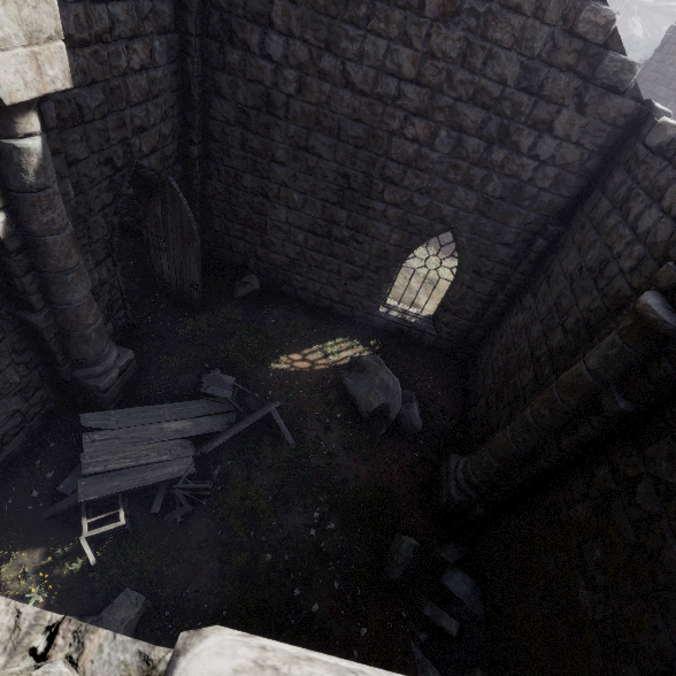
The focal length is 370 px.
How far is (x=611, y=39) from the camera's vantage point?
6.14 metres

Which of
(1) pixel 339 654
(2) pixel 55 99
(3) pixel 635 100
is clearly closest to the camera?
(2) pixel 55 99

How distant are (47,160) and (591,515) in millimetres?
8481

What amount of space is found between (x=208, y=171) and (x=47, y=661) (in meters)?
9.72

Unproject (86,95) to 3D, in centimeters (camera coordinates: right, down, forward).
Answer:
(-375, -361, 562)

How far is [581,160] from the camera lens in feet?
24.1

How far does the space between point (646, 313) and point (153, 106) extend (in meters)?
8.72

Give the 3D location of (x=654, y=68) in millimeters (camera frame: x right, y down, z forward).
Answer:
(17755, -15083, 20220)

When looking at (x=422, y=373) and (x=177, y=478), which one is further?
(x=422, y=373)

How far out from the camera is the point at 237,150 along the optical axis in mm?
8659

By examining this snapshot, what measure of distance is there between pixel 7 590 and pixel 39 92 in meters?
6.80

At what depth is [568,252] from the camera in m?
7.63

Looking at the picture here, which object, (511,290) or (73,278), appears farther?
(511,290)

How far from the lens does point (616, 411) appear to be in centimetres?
460

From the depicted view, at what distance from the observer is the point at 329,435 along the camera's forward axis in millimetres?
8436

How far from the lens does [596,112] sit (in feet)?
22.3

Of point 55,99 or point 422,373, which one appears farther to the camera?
point 422,373

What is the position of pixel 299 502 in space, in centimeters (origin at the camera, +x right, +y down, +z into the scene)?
(-76, 328, 730)

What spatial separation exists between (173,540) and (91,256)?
512cm

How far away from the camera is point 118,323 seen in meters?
8.40

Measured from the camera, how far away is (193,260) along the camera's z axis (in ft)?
28.7

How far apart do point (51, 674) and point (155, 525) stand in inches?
238

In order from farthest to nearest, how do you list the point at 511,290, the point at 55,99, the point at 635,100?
the point at 511,290 → the point at 635,100 → the point at 55,99
